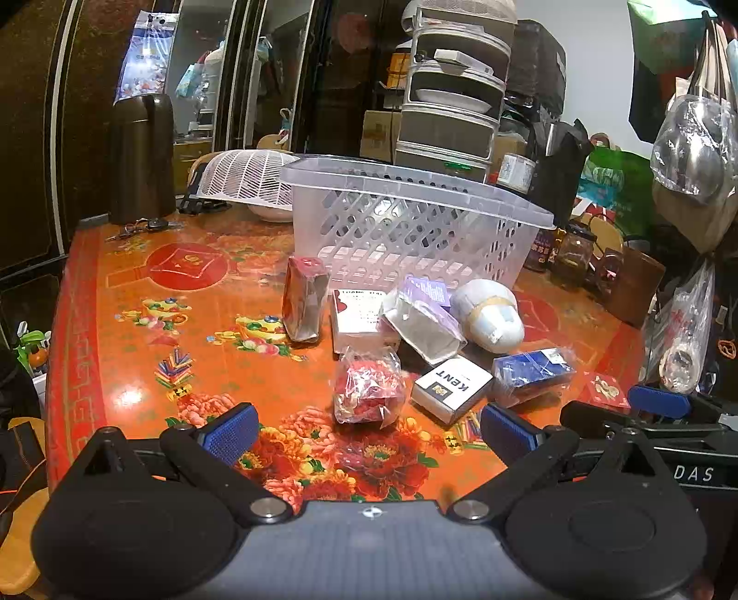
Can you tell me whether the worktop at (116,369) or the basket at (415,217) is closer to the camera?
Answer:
The worktop is in front.
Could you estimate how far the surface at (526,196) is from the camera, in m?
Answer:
0.583 meters.
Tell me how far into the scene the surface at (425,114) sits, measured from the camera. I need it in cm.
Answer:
The surface at (425,114) sits about 64.9 centimeters away.
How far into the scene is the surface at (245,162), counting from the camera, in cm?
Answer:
It's about 46.0 centimeters away.
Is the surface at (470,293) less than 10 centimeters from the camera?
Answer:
No
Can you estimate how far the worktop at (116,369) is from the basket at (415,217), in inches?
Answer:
~11.5 inches
